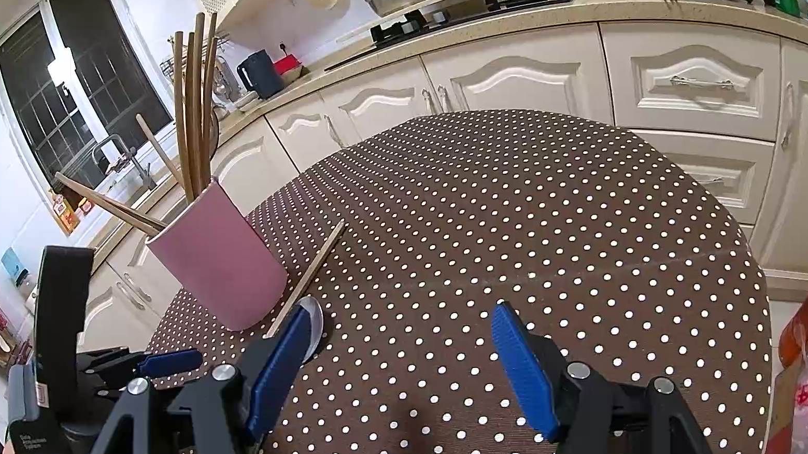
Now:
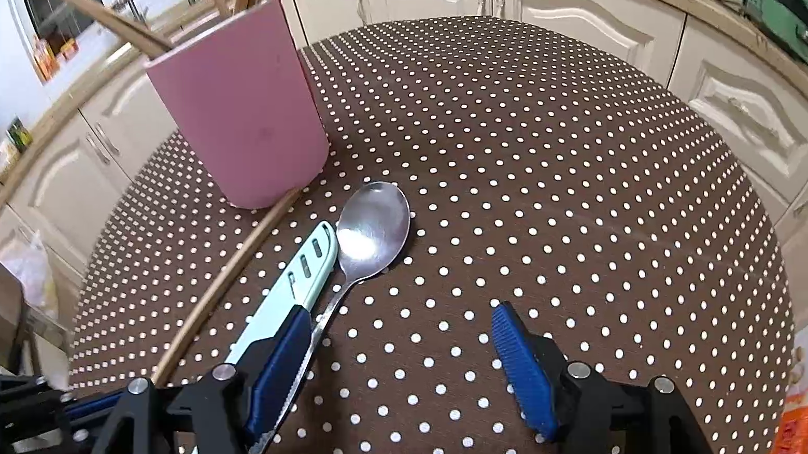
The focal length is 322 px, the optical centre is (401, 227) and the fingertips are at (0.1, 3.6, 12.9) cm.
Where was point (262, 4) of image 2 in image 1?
[203, 193]
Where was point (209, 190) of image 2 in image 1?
[213, 322]
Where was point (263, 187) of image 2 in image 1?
[242, 314]
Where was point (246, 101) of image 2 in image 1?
[215, 259]
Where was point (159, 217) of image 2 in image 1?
[182, 345]
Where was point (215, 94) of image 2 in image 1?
[195, 258]
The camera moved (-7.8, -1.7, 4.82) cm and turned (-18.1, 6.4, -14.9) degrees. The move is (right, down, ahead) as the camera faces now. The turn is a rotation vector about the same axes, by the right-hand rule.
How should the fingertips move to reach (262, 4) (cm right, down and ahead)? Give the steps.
Match in image 1: (203, 193)
Lens distortion: too large to triangulate
Depth by eye ≈ 11.0 cm
Right of the camera ≈ -6.3 cm
Down from the camera ≈ -10.1 cm
Offset = (right, down, depth) - fingertips = (-6.3, -10.1, 11.0) - (0.1, 3.6, 12.9) = (-6.4, -13.7, -1.9) cm
Between the fingers? no
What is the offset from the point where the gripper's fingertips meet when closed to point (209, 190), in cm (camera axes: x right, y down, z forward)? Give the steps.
Match in image 1: (213, 322)
Lens distortion: too large to triangulate
Depth by eye ≈ 19.9 cm
Right of the camera ≈ -13.7 cm
Down from the camera ≈ -2.6 cm
Offset = (right, down, depth) - fingertips = (-13.7, -2.6, 19.9) - (0.1, 3.6, 12.9) = (-13.8, -6.2, 7.0) cm
Between the fingers? no
